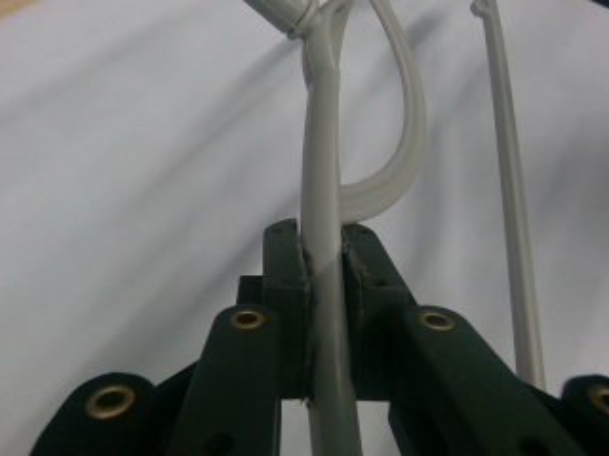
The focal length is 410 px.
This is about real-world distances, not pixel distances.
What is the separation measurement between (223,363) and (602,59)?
359 millimetres

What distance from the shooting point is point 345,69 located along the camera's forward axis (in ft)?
0.854

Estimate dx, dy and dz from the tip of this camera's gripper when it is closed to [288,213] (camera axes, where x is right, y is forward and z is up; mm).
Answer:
(-11, 87, 14)

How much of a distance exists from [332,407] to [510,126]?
9.22 inches

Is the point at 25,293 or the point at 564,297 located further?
the point at 564,297

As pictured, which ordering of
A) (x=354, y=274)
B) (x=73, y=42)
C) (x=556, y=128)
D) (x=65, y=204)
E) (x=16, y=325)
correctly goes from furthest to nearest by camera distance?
(x=556, y=128) > (x=73, y=42) > (x=65, y=204) > (x=16, y=325) > (x=354, y=274)

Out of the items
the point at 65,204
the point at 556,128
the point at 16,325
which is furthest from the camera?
the point at 556,128

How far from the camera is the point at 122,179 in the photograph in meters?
0.195

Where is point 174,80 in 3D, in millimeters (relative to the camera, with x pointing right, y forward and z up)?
(-75, 233, 85)

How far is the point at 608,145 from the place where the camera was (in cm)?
26.0

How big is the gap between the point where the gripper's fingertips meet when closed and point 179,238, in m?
0.092

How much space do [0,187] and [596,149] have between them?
325 millimetres

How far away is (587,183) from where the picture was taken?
24.1 cm

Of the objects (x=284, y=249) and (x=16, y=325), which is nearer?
(x=284, y=249)

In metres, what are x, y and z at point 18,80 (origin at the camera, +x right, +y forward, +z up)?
(-0.156, 0.214, 0.080)

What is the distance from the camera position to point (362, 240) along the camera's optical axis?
0.098m

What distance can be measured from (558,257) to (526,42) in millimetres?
175

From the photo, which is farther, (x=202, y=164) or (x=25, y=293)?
(x=202, y=164)

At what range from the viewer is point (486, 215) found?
220 mm

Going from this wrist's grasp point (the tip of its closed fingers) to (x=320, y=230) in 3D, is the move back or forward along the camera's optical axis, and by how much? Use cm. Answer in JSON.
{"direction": "back", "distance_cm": 1.9}

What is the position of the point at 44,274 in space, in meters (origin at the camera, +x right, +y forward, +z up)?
(-0.109, 0.165, -0.019)

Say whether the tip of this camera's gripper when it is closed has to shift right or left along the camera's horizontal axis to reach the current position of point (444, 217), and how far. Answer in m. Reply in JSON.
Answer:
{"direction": "right", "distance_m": 0.068}

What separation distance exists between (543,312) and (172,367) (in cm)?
16.6

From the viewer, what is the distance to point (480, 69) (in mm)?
281

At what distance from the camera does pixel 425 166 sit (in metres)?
0.230

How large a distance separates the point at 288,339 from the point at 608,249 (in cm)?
21.2

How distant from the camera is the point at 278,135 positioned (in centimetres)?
22.4
